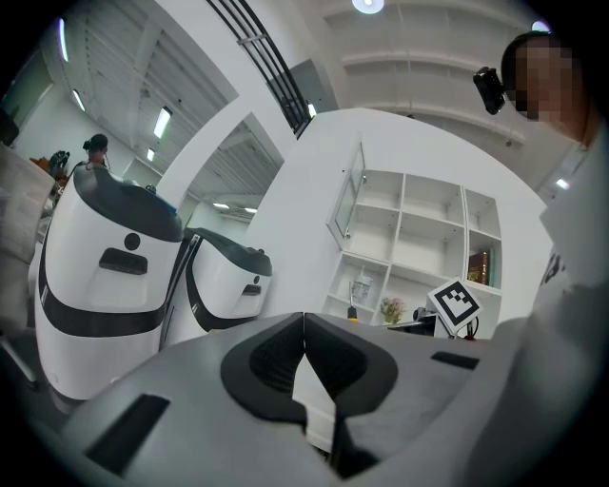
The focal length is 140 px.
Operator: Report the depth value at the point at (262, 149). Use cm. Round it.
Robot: approximately 175 cm
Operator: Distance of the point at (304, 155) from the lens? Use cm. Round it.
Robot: approximately 171 cm
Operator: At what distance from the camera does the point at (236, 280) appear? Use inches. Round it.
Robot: approximately 28 in
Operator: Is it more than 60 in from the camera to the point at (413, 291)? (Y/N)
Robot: N
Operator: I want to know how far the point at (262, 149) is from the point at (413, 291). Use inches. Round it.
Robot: approximately 90 in
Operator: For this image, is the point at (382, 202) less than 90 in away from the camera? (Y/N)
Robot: Y
